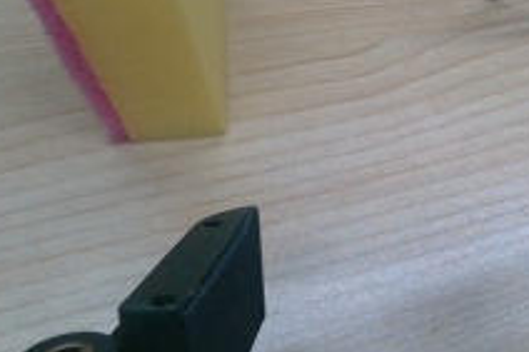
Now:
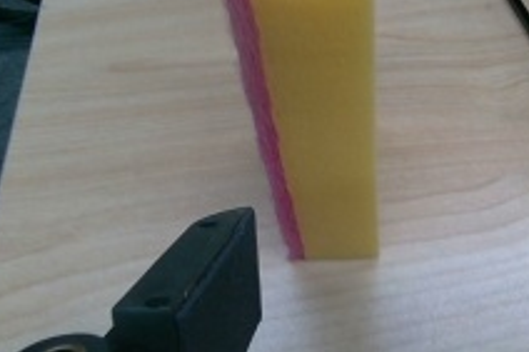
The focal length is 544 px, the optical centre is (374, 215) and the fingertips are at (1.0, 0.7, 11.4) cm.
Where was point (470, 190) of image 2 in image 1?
[346, 57]
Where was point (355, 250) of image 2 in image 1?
[196, 131]
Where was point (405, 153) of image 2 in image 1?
[268, 22]
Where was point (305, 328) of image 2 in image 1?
[131, 218]
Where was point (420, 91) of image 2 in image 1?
out of view
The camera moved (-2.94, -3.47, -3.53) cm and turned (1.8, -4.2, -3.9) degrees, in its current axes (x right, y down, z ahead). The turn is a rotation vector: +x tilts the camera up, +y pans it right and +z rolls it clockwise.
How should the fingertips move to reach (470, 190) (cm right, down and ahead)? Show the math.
In image 1: (346, 57)
Lens distortion: small
Corrected for the turn = (346, 57) rotated by (-1.8, 4.2, 3.9) degrees = (396, 75)
Parallax in y = 75 - 190 = -115 px
Pixels from centre = 75 - 215 = -140 px
Depth = (focal length × move down - pixels from centre × move ahead) / parallax = (544 × (-3.47) - (-140) × (-3.53)) / (-115) = (-1887.68 - 494.2) / (-115) = -2381.88 / (-115) = 20.7 cm
Right of the camera = (x - centre x) × depth / focal length = (470 - 374) × 20.7 / 544 = 3.7 cm
Down from the camera = (y - centre y) × depth / focal length = (190 - 215) × 20.7 / 544 = -1.0 cm
From the fingertips = (right, down, depth) - fingertips = (3.7, -1.0, 20.7) - (1.0, 0.7, 11.4) = (2.7, -1.7, 9.3) cm
If I closed now, would that point be between the fingertips? no
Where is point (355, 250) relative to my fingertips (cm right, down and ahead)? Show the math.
In image 1: (196, 131)
Lens distortion: small
Corrected for the turn = (196, 131) rotated by (-1.8, 4.2, 3.9) degrees = (245, 140)
Parallax in x = 245 - 355 = -110 px
Pixels from centre = 245 - 374 = -129 px
Depth = (focal length × move right - pixels from centre × move ahead) / parallax = (544 × (-2.94) - (-129) × (-3.53)) / (-110) = (-1599.36 - 455.37) / (-110) = -2054.73 / (-110) = 18.7 cm
Right of the camera = (x - centre x) × depth / focal length = (355 - 374) × 18.7 / 544 = -0.7 cm
Down from the camera = (y - centre y) × depth / focal length = (250 - 215) × 18.7 / 544 = 1.2 cm
From the fingertips = (right, down, depth) - fingertips = (-0.7, 1.2, 18.7) - (1.0, 0.7, 11.4) = (-1.7, 0.5, 7.3) cm
If I closed now, would that point be between the fingertips? no
